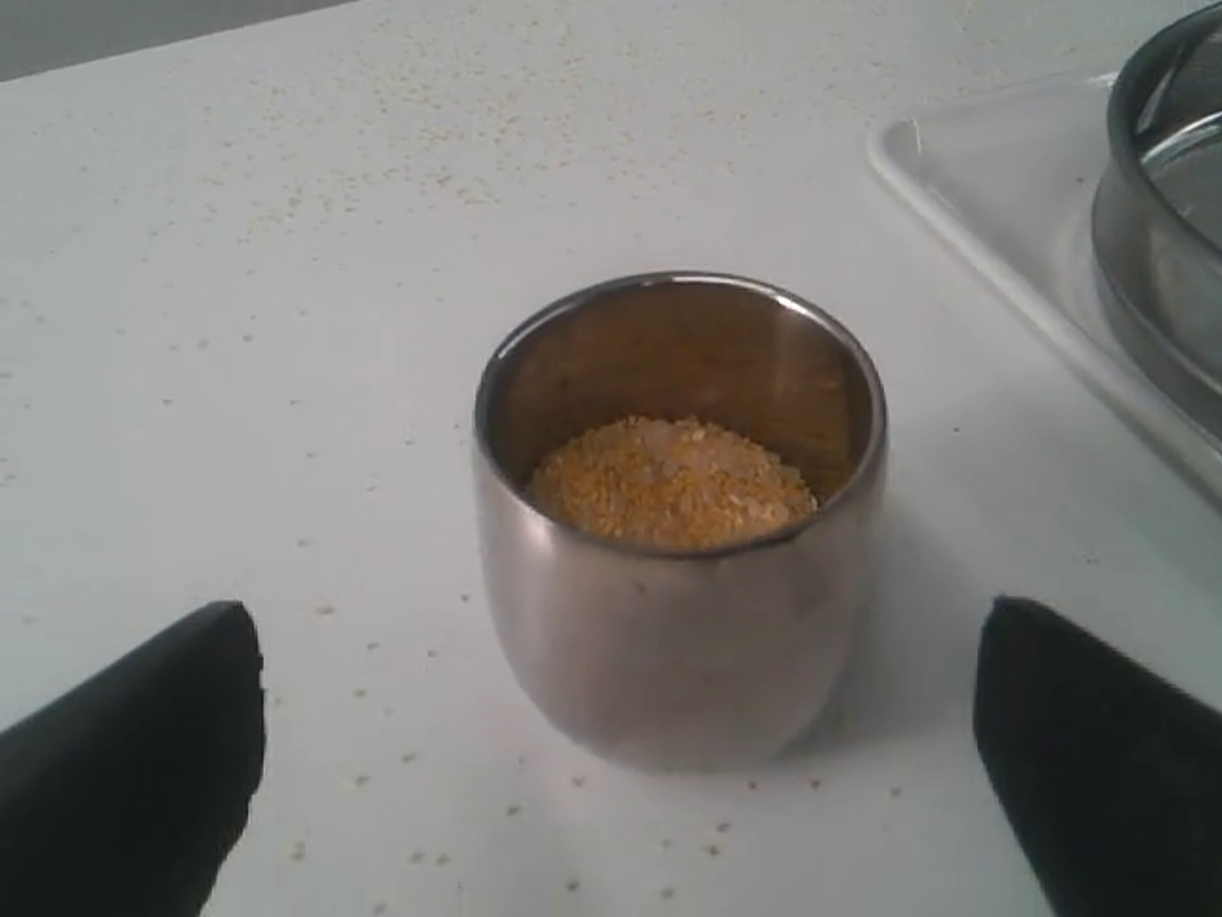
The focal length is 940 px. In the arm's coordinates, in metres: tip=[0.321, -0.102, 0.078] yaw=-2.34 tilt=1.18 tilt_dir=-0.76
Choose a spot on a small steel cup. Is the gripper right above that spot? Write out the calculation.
Small steel cup: at (673, 660)
Going straight down, the gripper lands at: (633, 908)
Error right in the picture ≈ 0.007 m
Error up in the picture ≈ 0.018 m
Picture right, in the arm's axes = (cos(yaw), sin(yaw)) = (cos(-2.34), sin(-2.34)) = (-0.696, -0.718)
Picture up, in the arm's axes = (-sin(yaw), cos(yaw)) = (0.718, -0.696)
Move = error right · picture right + error up · picture up = 0.007 · (-0.696, -0.718) + 0.018 · (0.718, -0.696) = (0.008, -0.018) m
Goal = tip + move = (0.321, -0.102) + (0.008, -0.018) = (0.329, -0.120) m
Distance to move = √(0.008² + (-0.018)²) = 0.01970 m
Lined up (within 0.02 m)? 0.01970 < 0.02, so yes
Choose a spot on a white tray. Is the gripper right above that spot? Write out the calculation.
White tray: at (999, 170)
Going straight down, the gripper lands at: (633, 908)
Error right in the picture ≈ 0.133 m
Error up in the picture ≈ 0.234 m
Picture right, in the arm's axes = (cos(yaw), sin(yaw)) = (cos(-2.34), sin(-2.34)) = (-0.696, -0.718)
Picture up, in the arm's axes = (-sin(yaw), cos(yaw)) = (0.718, -0.696)
Move = error right · picture right + error up · picture up = 0.133 · (-0.696, -0.718) + 0.234 · (0.718, -0.696) = (0.075, -0.258) m
Goal = tip + move = (0.321, -0.102) + (0.075, -0.258) = (0.396, -0.360) m
Distance to move = √(0.075² + (-0.258)²) = 0.269 m
Lined up (within 0.02 m)? 0.269 ≥ 0.02, so no
